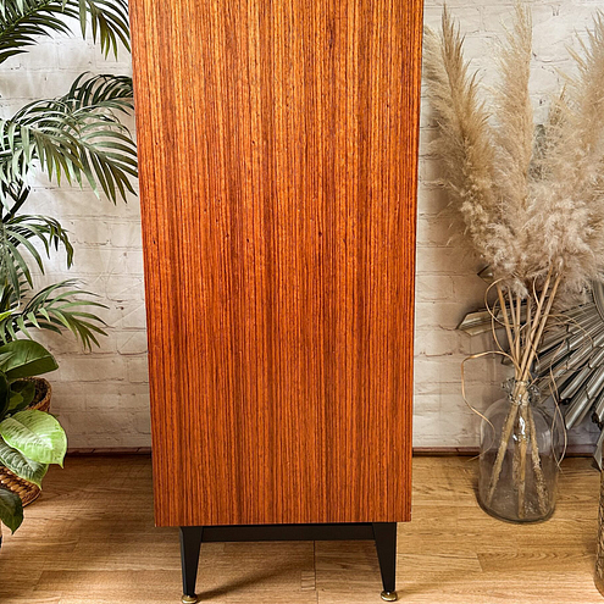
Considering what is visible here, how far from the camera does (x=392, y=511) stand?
160cm

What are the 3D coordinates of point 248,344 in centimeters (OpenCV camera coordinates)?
(-11, 8, 148)

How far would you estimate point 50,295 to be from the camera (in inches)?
87.5

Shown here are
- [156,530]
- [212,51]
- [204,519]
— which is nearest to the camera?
[212,51]

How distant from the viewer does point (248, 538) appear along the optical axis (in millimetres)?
1646

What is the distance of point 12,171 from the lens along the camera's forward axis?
1.50 meters

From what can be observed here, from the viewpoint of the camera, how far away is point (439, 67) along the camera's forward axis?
1.72 metres

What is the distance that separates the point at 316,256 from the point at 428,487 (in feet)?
3.31

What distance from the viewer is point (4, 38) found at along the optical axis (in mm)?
1651

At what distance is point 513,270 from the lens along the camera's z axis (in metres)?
1.82

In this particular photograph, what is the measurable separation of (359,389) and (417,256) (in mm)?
751

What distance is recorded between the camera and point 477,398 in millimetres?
2272

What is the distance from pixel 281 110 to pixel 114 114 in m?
0.86

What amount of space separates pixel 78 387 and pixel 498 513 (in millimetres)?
1283

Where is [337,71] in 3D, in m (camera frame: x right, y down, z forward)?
(0.07, -0.43, 1.34)

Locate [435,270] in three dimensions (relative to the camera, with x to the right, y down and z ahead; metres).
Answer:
(0.39, -0.09, 2.17)

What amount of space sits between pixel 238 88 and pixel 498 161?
2.43 feet

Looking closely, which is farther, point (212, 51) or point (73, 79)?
point (73, 79)

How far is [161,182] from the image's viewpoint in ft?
4.55

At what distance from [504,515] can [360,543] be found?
40 cm

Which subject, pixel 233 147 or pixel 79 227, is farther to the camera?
pixel 79 227

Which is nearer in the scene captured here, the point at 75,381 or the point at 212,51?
the point at 212,51

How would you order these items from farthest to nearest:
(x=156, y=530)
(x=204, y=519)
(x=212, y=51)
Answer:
(x=156, y=530), (x=204, y=519), (x=212, y=51)
